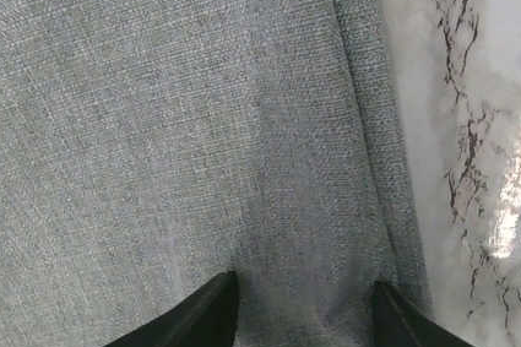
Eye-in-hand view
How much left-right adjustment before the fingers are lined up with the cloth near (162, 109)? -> left 0.040 meters
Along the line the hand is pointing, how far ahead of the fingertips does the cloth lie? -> 0.036 meters
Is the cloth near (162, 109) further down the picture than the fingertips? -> no
